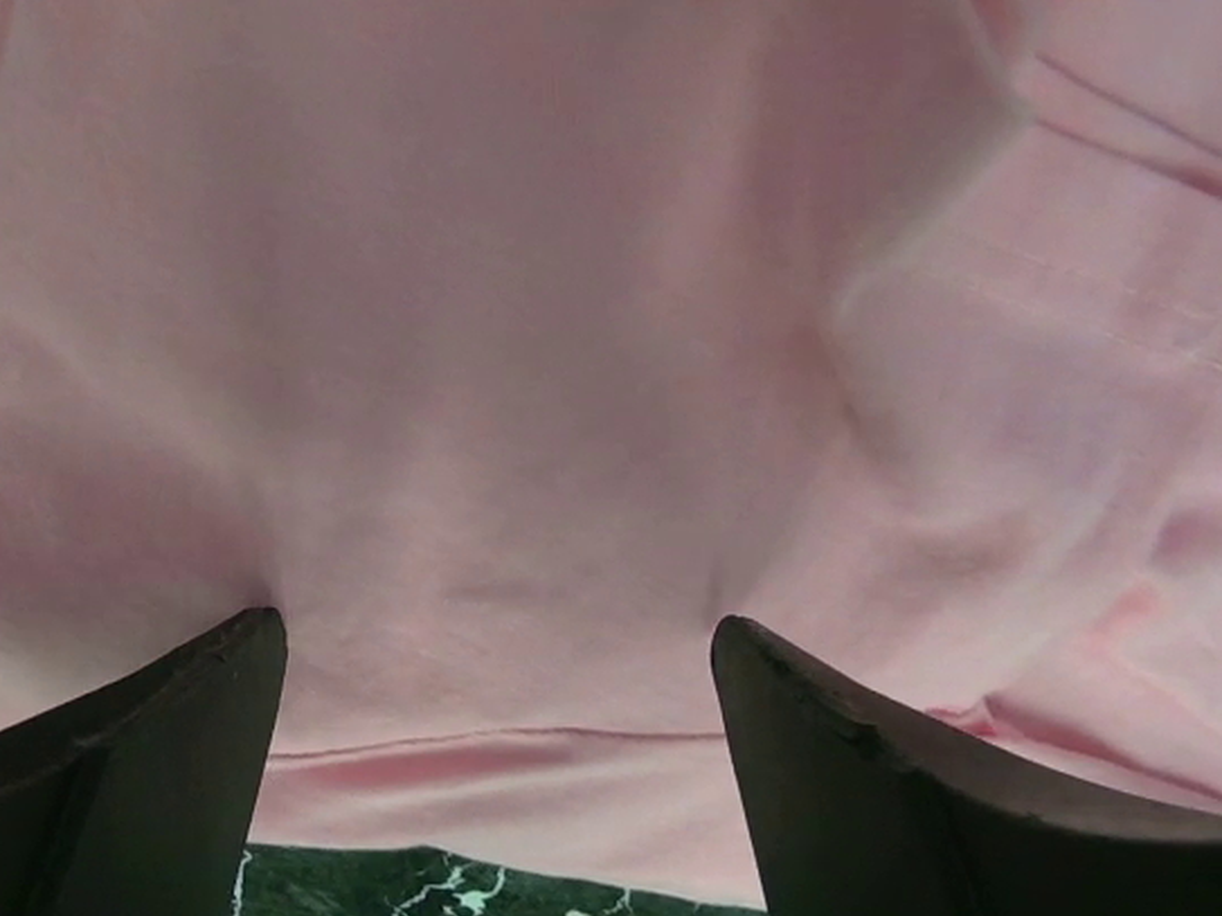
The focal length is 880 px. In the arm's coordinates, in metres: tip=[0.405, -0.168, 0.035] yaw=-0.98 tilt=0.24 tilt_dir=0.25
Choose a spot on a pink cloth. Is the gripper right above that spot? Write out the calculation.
Pink cloth: at (523, 325)
Spot straight below the gripper: (496, 606)
Offset right in the image ≈ 0.003 m
Offset up in the image ≈ 0.051 m
Image right, in the arm's axes = (cos(yaw), sin(yaw)) = (cos(-0.98), sin(-0.98)) = (0.557, -0.830)
Image up, in the arm's axes = (-sin(yaw), cos(yaw)) = (0.830, 0.557)
Move = offset right * image right + offset up * image up = 0.003 * (0.557, -0.830) + 0.051 * (0.830, 0.557) = (0.044, 0.026) m
Target = tip + move = (0.405, -0.168) + (0.044, 0.026) = (0.449, -0.142) m
Distance to move = sqrt(0.044^2 + 0.026^2) = 0.051 m
Lined up (within 0.02 m)? 0.051 >= 0.02, so no
